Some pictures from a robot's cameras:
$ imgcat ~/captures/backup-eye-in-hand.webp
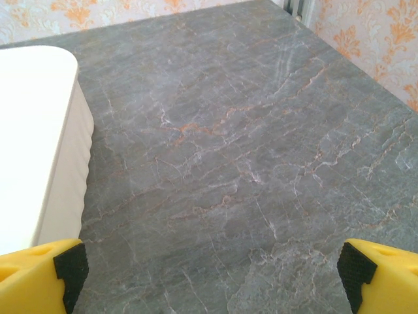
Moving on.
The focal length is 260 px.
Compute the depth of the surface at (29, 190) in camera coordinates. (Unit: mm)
About 117 millimetres
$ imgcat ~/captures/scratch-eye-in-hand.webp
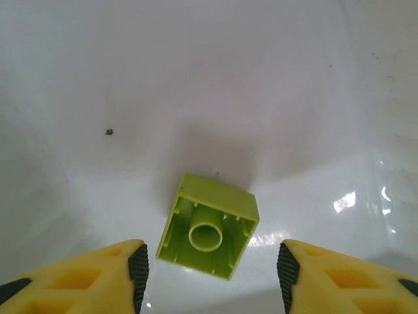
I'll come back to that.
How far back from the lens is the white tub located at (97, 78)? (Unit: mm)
About 99 millimetres
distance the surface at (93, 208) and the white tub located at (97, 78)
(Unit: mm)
About 59 millimetres
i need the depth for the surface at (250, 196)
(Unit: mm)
About 111 millimetres
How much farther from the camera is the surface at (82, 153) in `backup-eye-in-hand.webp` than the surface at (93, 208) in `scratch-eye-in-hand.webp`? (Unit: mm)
76 millimetres
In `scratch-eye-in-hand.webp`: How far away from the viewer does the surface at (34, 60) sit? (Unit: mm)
About 96 millimetres
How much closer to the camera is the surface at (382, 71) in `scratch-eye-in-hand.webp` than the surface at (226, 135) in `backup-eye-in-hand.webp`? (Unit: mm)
129 millimetres
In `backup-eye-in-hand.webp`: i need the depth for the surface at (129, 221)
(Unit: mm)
About 177 millimetres
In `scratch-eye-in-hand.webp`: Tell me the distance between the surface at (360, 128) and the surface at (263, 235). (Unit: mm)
About 64 millimetres
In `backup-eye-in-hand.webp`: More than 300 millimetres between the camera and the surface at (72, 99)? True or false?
False
